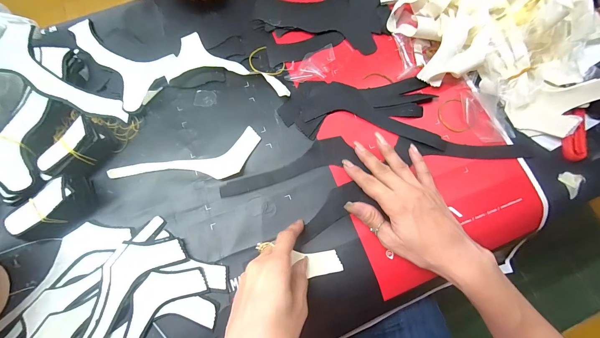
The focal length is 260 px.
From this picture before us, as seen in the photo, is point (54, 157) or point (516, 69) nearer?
point (54, 157)

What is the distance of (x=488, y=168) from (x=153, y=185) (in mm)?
416

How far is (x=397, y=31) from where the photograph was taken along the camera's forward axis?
36.9 cm

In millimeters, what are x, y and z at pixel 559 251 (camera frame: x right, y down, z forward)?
(992, 314, 1008)

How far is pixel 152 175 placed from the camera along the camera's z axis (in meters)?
0.326

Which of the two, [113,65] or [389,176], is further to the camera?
[113,65]

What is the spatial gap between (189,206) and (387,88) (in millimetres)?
301

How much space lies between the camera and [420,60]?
36.7 centimetres

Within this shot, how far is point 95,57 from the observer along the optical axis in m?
0.356

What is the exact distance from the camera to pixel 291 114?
13.66 inches

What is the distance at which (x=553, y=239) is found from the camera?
1.012 meters

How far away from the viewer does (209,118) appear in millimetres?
351

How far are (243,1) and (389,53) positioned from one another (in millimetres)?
232

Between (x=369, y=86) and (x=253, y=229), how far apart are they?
0.242 m

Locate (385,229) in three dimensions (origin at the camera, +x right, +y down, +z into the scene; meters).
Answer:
(0.092, 0.065, 0.281)

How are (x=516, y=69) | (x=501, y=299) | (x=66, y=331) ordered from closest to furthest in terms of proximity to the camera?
(x=501, y=299) → (x=66, y=331) → (x=516, y=69)

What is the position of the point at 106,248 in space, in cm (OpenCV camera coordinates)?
(-22.2, 9.1, 30.2)

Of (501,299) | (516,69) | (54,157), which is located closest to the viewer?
(501,299)

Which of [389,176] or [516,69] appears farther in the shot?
[516,69]

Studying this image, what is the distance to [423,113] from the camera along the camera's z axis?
35.4 centimetres

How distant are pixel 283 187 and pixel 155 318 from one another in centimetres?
19.8

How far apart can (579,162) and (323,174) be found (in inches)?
12.86

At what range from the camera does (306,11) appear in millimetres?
386
